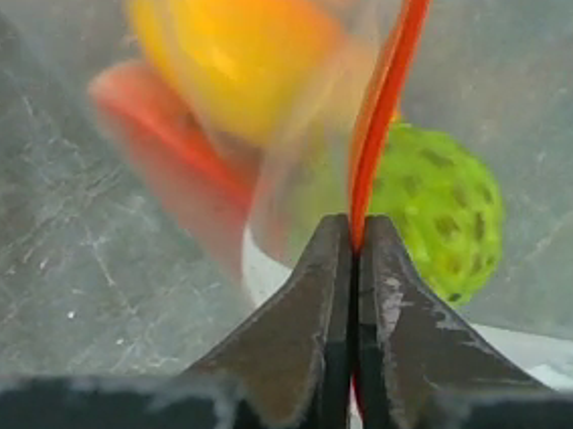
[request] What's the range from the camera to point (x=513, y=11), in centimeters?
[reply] 45.2 centimeters
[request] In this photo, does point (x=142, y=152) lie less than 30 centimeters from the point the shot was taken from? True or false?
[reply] false
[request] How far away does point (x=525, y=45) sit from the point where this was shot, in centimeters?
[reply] 45.2 centimeters
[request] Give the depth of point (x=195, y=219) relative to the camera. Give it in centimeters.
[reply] 40.3 centimeters
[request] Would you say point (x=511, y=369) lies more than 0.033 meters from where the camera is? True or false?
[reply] true
